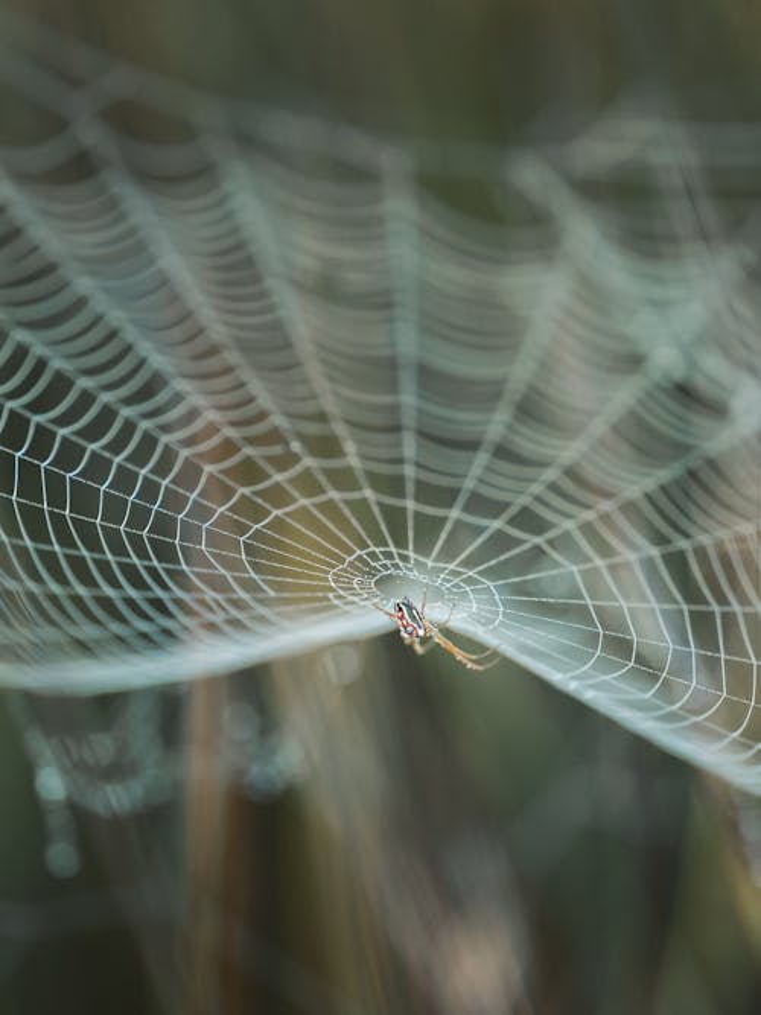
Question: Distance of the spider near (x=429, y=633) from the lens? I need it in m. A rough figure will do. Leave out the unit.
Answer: 0.24

